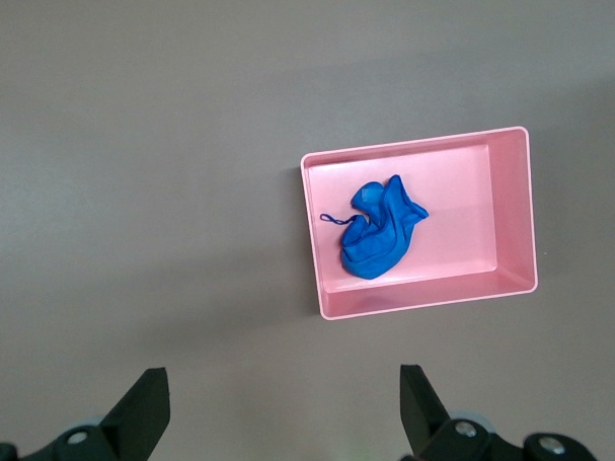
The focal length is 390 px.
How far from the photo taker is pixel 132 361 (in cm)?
69.1

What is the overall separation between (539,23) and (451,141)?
0.244 meters

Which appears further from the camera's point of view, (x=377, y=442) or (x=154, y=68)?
(x=377, y=442)

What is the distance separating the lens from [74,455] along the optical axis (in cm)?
9.7

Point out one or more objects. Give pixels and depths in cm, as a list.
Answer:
- pink tub [510,209]: 61.0 cm

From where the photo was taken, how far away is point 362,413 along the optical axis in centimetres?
70.7

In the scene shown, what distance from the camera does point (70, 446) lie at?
0.101 metres

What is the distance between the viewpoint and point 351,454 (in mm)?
719

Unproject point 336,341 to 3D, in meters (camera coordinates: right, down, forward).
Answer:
(0.052, 0.196, 0.688)

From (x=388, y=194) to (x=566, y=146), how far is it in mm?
310

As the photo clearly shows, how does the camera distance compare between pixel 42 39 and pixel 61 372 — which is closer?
pixel 42 39

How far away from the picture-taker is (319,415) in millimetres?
708

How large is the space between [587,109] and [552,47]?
117mm

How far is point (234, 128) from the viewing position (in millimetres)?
635

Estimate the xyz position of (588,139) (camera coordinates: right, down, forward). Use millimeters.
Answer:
(464, -151, 638)

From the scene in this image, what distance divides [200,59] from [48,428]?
70.4 cm

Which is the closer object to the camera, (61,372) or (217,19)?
(217,19)

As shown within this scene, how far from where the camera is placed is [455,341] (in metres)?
0.688
